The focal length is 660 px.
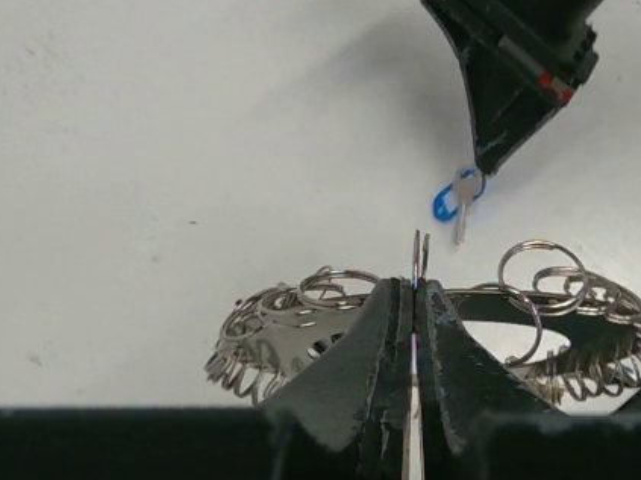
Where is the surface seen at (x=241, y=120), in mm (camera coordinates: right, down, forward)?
(-58, -92, 515)

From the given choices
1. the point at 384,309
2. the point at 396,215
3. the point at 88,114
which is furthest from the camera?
the point at 88,114

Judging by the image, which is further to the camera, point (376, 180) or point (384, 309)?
point (376, 180)

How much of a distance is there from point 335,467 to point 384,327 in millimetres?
64

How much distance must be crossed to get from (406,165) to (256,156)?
0.370ft

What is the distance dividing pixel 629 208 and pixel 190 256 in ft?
1.02

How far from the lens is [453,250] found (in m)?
0.45

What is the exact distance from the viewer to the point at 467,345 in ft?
0.33

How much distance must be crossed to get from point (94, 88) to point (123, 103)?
30 millimetres

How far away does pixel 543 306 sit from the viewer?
0.42 m

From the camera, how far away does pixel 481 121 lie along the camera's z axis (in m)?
0.40

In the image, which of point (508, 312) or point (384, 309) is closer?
point (384, 309)

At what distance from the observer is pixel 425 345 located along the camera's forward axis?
0.334ft

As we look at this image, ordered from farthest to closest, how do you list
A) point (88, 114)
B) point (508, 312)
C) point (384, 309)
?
1. point (88, 114)
2. point (508, 312)
3. point (384, 309)

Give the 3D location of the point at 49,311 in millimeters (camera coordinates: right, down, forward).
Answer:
(-188, 50, 499)

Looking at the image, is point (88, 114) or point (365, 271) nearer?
point (365, 271)

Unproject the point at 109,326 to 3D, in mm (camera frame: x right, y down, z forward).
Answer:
(-143, 59, 486)

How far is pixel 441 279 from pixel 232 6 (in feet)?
0.94

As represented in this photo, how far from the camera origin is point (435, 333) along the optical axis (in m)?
0.10

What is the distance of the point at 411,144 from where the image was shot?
479 mm

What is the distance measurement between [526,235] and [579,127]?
0.304 ft

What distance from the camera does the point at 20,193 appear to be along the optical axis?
0.53m

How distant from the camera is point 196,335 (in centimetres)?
47.0
